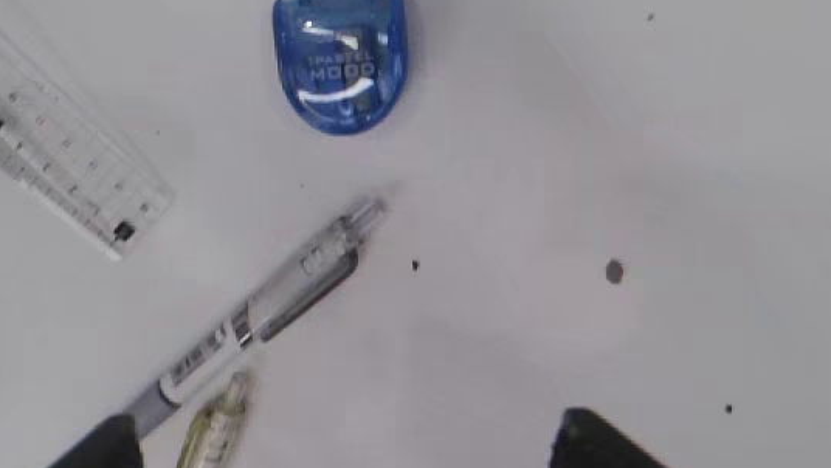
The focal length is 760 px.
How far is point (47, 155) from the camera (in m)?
0.243
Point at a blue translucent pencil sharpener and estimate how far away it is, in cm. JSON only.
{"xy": [340, 36], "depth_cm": 20.6}
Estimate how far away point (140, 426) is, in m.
0.258
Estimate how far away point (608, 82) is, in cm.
21.8
